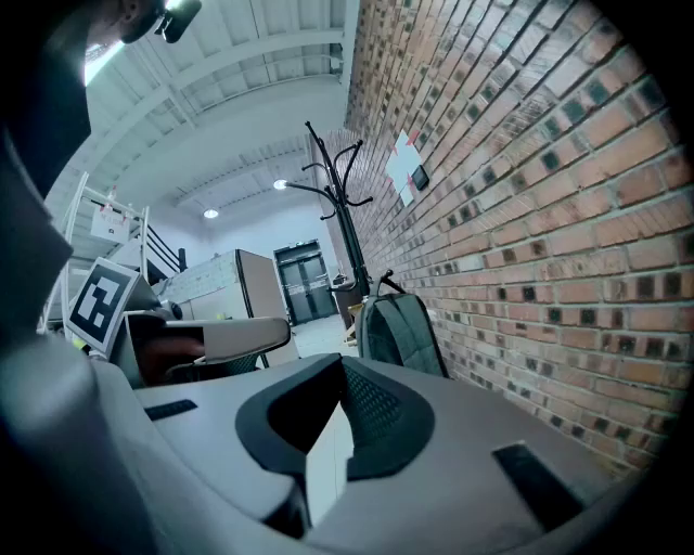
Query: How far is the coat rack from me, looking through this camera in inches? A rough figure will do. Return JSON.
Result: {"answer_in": 23}
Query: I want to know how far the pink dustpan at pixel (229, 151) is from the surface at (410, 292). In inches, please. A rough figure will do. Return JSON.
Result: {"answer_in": null}
